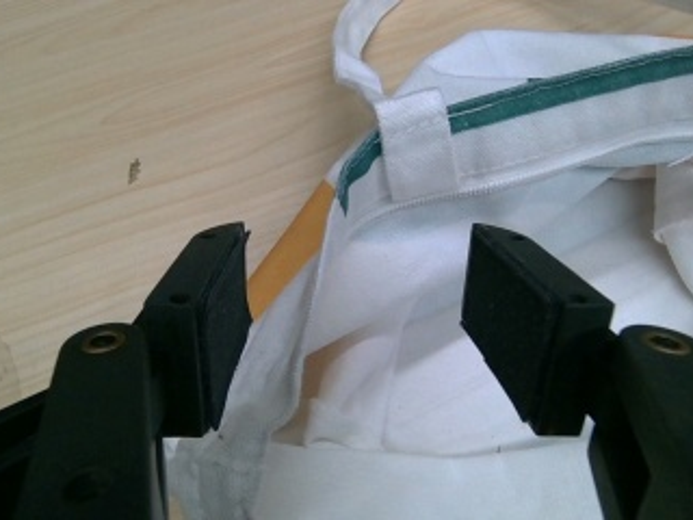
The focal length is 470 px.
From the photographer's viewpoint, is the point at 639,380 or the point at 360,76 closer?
the point at 639,380

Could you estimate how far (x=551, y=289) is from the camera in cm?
8.2

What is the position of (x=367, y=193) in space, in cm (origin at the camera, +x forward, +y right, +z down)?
(16.5, 0.7, -2.3)

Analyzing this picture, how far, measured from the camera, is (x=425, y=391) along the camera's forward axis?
0.21 m

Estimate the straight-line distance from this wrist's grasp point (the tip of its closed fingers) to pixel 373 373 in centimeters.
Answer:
8.7

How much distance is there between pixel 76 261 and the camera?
0.23 m

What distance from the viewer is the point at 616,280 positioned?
0.23 metres

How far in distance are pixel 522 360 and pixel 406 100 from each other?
0.10 m

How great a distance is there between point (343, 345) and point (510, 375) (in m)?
0.09

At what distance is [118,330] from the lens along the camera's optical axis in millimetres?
74

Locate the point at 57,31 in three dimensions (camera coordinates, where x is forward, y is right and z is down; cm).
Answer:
(28.8, -18.4, -14.5)

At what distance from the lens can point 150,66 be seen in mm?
280

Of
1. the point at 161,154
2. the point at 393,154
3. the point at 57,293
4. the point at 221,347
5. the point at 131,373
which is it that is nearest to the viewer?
the point at 131,373

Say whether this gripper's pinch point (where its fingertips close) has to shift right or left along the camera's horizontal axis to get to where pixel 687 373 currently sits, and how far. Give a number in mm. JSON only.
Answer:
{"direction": "right", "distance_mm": 43}

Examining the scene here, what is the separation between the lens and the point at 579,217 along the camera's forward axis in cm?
24.6

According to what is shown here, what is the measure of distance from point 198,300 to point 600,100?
0.15m

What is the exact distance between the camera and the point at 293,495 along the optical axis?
0.15m

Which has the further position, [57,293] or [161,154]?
[161,154]

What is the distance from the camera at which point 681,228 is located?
22.1 cm

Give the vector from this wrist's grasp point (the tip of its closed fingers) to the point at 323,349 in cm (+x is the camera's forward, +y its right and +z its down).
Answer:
(6.7, -1.4, 3.2)

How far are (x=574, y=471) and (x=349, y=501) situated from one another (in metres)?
0.09

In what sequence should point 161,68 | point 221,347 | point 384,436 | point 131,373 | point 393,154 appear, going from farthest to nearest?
point 161,68 → point 384,436 → point 393,154 → point 221,347 → point 131,373

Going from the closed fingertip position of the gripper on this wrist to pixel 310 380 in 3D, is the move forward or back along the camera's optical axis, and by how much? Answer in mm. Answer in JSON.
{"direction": "forward", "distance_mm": 65}

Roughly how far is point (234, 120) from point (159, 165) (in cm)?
5.0

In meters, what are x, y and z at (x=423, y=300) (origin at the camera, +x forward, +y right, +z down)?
(0.224, 0.036, 0.019)

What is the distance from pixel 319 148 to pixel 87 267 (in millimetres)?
135

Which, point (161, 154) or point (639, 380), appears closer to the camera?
point (639, 380)
